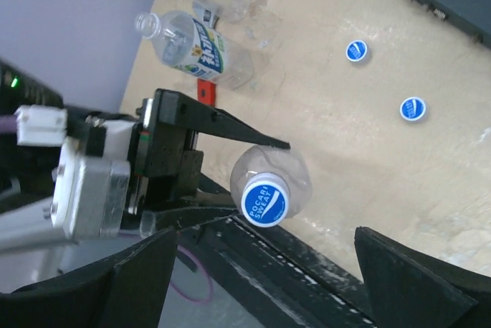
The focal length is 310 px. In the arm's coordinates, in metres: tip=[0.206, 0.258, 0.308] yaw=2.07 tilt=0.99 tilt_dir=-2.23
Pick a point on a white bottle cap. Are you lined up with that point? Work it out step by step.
White bottle cap: pixel (266, 202)
Spot straight below the gripper: (389, 214)
Gap right in the picture ≈ -0.023 m
Gap up in the picture ≈ 0.016 m
Picture right, in the arm's axes = (cos(yaw), sin(yaw)) = (cos(2.07), sin(2.07)) = (-0.479, 0.878)
Picture up, in the arm's axes = (-sin(yaw), cos(yaw)) = (-0.878, -0.479)
Move = gap right * picture right + gap up * picture up = -0.023 * (-0.479, 0.878) + 0.016 * (-0.878, -0.479) = (-0.003, -0.028) m
New position = tip + move = (0.206, 0.258) + (-0.003, -0.028) = (0.203, 0.230) m
Length of the move = sqrt((-0.003)^2 + (-0.028)^2) = 0.028 m
Lined up (within 0.02 m)? 0.028 >= 0.02, so no
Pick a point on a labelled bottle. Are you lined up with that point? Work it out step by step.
Labelled bottle: pixel (270, 184)
Spot straight below the gripper: (389, 214)
Gap right in the picture ≈ -0.021 m
Gap up in the picture ≈ 0.027 m
Picture right, in the arm's axes = (cos(yaw), sin(yaw)) = (cos(2.07), sin(2.07)) = (-0.479, 0.878)
Picture up, in the arm's axes = (-sin(yaw), cos(yaw)) = (-0.878, -0.479)
Move = gap right * picture right + gap up * picture up = -0.021 * (-0.479, 0.878) + 0.027 * (-0.878, -0.479) = (-0.014, -0.031) m
New position = tip + move = (0.206, 0.258) + (-0.014, -0.031) = (0.192, 0.227) m
Length of the move = sqrt((-0.014)^2 + (-0.031)^2) = 0.034 m
Lined up (within 0.02 m)? 0.034 >= 0.02, so no
